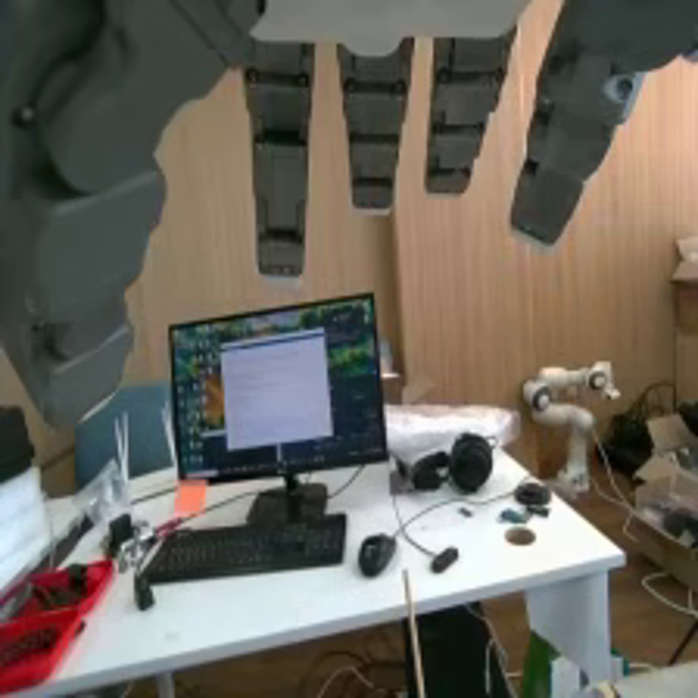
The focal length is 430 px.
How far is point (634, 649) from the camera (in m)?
1.581
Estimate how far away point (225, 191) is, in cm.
274.6
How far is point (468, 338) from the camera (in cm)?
269.4
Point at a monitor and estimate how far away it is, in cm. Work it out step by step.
Pixel: (282, 391)
Endpoints: (177, 418), (382, 403)
Size in pixels = sqrt((382 - 177)^2 + (418 - 403)^2) = 206 px
True size ≈ 52.6 cm
Depth = focal length * true size / size in pixels = 430 * 52.6 / 206 = 109.8 cm
